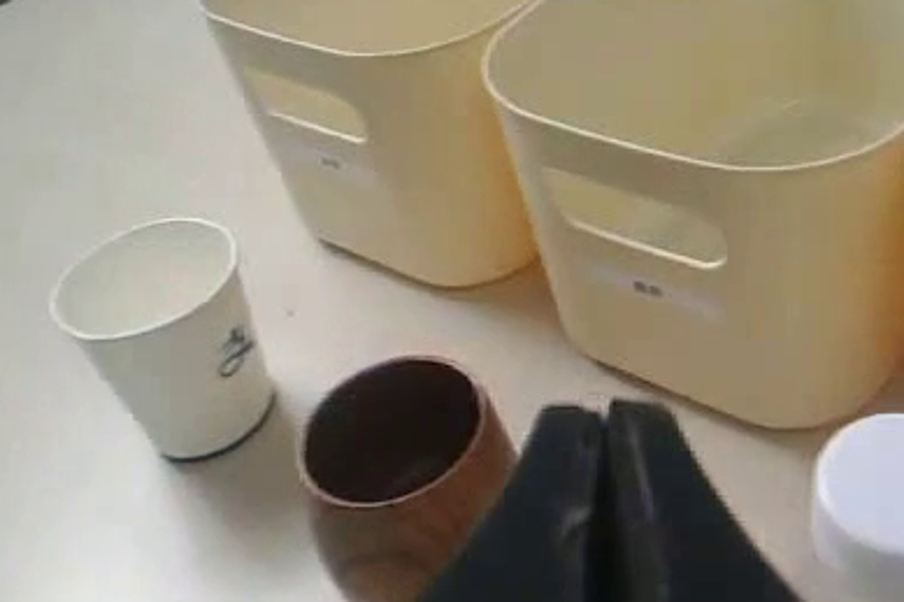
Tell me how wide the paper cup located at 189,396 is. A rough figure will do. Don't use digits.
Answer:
Six centimetres.
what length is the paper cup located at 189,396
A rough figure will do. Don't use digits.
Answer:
Ten centimetres.
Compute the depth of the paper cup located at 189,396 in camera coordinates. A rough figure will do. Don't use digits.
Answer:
Forty-seven centimetres.
